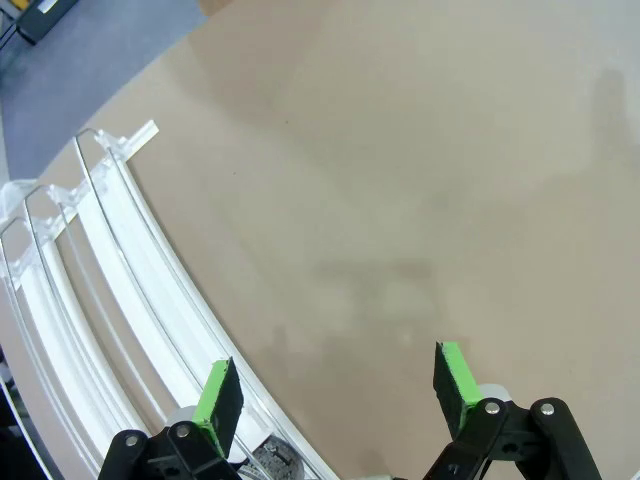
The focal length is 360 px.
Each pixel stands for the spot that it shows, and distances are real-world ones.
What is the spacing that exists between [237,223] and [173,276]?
0.065m

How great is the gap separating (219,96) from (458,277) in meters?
0.238

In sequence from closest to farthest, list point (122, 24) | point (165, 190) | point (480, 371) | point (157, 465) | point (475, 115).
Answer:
point (157, 465) < point (480, 371) < point (475, 115) < point (165, 190) < point (122, 24)

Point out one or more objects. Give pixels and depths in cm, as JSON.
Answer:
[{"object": "dispenser", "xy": [109, 291], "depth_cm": 27.2}]

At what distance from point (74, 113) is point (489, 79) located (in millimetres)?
1672

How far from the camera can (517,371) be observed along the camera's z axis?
0.718 feet

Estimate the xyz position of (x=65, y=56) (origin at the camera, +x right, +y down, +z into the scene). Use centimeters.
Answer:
(-135.3, -100.4, 138.9)

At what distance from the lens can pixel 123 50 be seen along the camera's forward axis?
129.4 centimetres

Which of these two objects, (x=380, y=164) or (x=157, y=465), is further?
(x=380, y=164)

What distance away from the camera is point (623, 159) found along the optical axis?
0.223m

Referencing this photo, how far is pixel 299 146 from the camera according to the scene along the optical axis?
0.870ft

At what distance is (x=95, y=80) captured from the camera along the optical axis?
4.220ft

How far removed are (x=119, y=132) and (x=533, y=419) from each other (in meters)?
0.365

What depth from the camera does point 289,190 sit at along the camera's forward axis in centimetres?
26.1

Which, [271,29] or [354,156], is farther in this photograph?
[271,29]

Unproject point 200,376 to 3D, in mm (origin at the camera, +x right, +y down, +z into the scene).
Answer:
(-90, 97, 249)

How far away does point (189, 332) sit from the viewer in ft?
0.835

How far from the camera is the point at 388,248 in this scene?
245 mm
